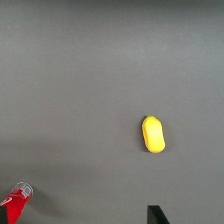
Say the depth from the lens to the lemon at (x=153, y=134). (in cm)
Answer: 51.9 centimeters
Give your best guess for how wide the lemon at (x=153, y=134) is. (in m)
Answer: 0.046 meters
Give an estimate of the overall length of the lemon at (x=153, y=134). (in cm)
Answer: 8.5 centimeters
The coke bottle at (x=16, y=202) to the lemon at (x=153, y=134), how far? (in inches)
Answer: 13.3 inches
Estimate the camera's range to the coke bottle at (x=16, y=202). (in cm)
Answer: 52.0 centimeters
